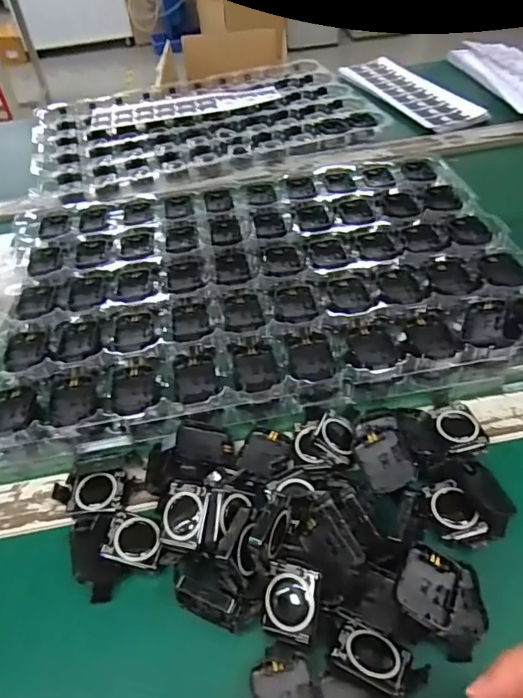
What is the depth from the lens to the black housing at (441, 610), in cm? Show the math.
Opposite edges: (407, 551), (486, 633)
Real size across the view ≈ 6.2 cm
Size in pixels = sqrt((486 - 407)^2 + (633 - 551)^2) = 114 px
Focal length ≈ 510 px
Distance from the camera = focal length * real size / size in pixels = 510 * 6.2 / 114 = 27.7 cm
